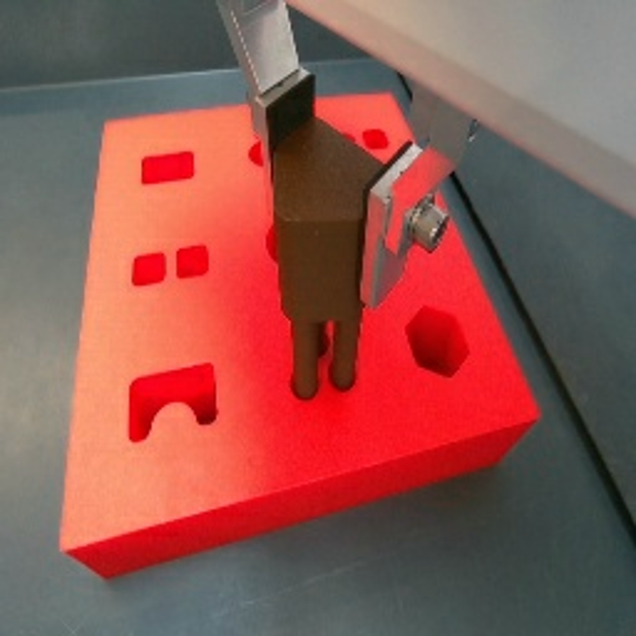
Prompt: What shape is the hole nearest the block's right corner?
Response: It is a hexagon.

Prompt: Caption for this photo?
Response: A gripper holds a brown pronged piece at the holes of a red block.

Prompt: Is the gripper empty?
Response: No, it's holding a piece.

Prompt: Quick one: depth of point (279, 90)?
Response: Roughly 12.8 centimeters from the viewpoint.

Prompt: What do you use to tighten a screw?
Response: A screwdriver.

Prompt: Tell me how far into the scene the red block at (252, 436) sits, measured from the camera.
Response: 18.4 centimeters.

